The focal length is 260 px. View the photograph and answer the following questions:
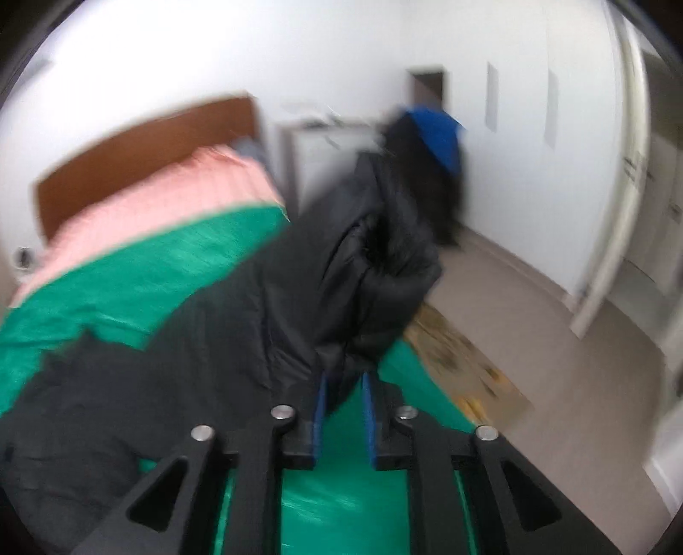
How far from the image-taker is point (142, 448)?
0.186 meters

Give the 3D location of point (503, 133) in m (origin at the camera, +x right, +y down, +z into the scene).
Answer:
(1.080, -1.069, 1.290)

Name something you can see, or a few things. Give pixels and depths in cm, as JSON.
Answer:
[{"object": "patterned rug", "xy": [465, 366], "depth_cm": 100.6}, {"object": "blanket", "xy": [149, 265], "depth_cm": 60.4}]

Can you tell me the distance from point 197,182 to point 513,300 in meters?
1.917

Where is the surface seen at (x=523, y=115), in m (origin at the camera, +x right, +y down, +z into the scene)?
(1.153, -1.129, 1.094)

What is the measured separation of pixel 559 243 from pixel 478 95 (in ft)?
3.851

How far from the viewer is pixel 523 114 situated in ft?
3.552

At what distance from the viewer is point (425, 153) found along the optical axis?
1230 mm

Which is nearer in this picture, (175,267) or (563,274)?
(175,267)

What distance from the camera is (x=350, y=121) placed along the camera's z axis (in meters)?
1.541

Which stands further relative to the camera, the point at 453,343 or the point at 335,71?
the point at 335,71

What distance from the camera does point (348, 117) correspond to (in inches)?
68.20

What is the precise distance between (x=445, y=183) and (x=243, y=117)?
4.396 ft

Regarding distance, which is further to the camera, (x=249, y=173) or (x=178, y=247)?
(x=249, y=173)

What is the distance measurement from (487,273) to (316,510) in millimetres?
1670

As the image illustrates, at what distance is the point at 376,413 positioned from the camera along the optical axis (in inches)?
3.09

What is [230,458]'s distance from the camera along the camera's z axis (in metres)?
0.062

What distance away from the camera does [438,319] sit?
48.32 inches
